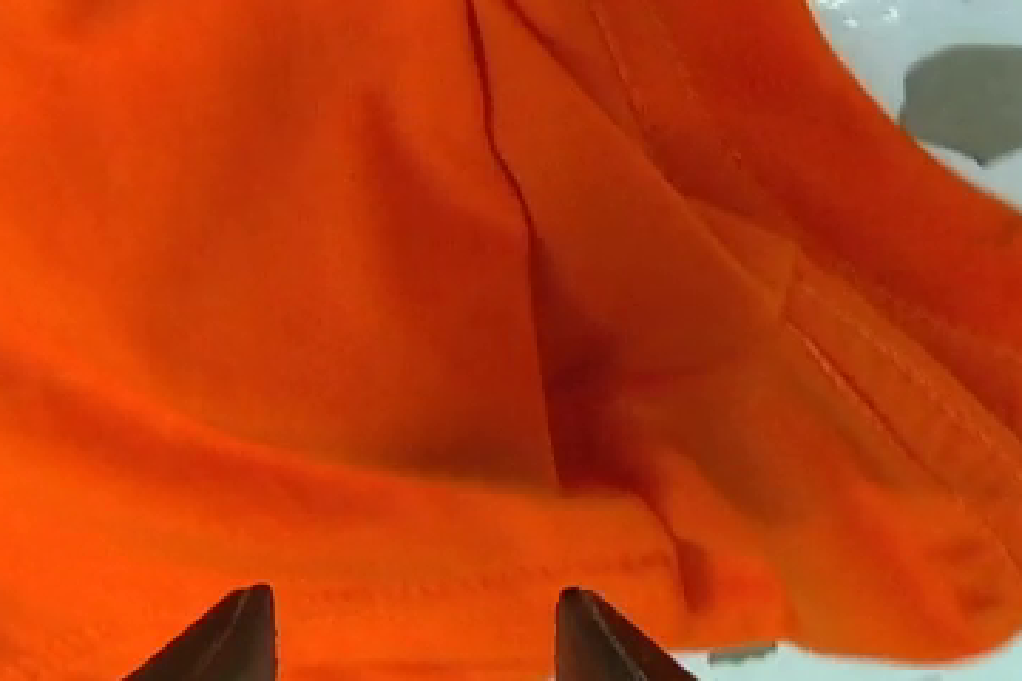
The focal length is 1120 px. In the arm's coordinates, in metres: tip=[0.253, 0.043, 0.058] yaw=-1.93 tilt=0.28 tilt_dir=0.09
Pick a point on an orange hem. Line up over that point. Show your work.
Orange hem: pixel (430, 588)
Going straight down, the gripper lands at: (437, 489)
Gap right in the picture ≈ -0.001 m
Gap up in the picture ≈ -0.024 m
Picture right, in the arm's axes = (cos(yaw), sin(yaw)) = (cos(-1.93), sin(-1.93)) = (-0.352, -0.936)
Picture up, in the arm's axes = (-sin(yaw), cos(yaw)) = (0.936, -0.352)
Move = gap right × picture right + gap up × picture up = -0.001 × (-0.352, -0.936) + (-0.024) × (0.936, -0.352) = (-0.022, 0.009) m
Target = tip + move = (0.253, 0.043) + (-0.022, 0.009) = (0.231, 0.052) m
Distance to move = √((-0.022)² + 0.009²) = 0.024 m
Lined up before the move (within 0.02 m)? 0.024 ≥ 0.02, so no
